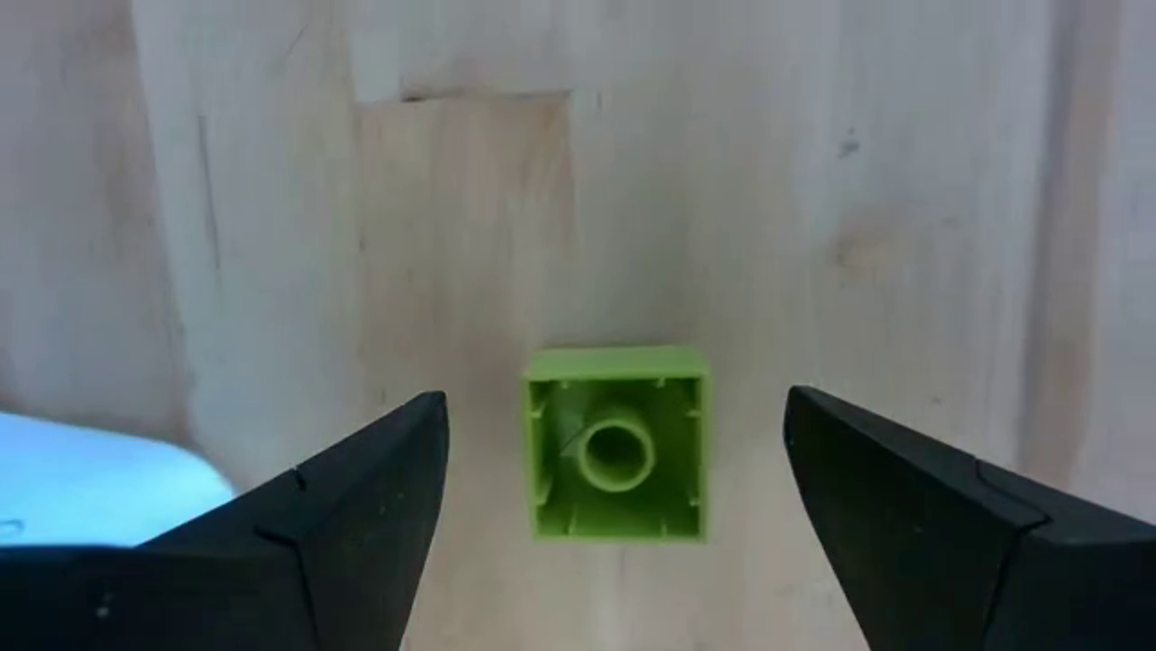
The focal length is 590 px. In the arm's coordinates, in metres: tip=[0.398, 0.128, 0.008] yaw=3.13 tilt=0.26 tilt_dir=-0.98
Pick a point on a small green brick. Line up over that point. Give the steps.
Small green brick: at (616, 445)
Going straight down, the gripper lands at: (631, 423)
Error right in the image ≈ -0.003 m
Error up in the image ≈ -0.004 m
Image right, in the arm's axes = (cos(yaw), sin(yaw)) = (cos(3.13), sin(3.13)) = (-1.000, 0.012)
Image up, in the arm's axes = (-sin(yaw), cos(yaw)) = (-0.012, -1.000)
Move = error right × image right + error up × image up = -0.003 × (-1.000, 0.012) + (-0.004) × (-0.012, -1.000) = (0.003, 0.004) m
New position = tip + move = (0.398, 0.128) + (0.003, 0.004) = (0.401, 0.132) m
Distance to move = √(0.003² + 0.004²) = 0.005 m
Lined up before moving (within 0.02 m)? 0.005 < 0.02, so yes
